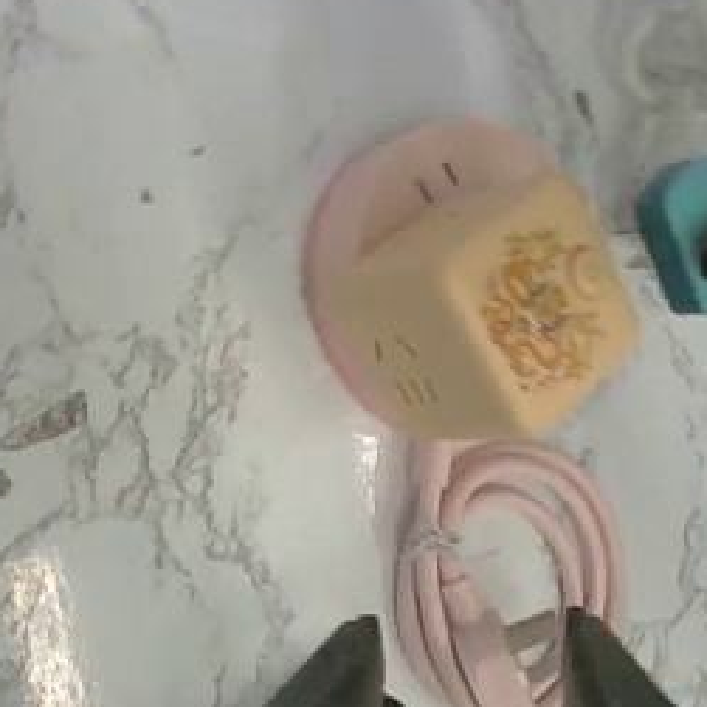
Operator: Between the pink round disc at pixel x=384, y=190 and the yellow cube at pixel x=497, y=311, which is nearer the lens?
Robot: the yellow cube
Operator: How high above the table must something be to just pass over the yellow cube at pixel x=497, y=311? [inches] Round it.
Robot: approx. 4in
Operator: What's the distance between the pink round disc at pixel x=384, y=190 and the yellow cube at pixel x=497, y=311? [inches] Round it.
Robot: approx. 3in
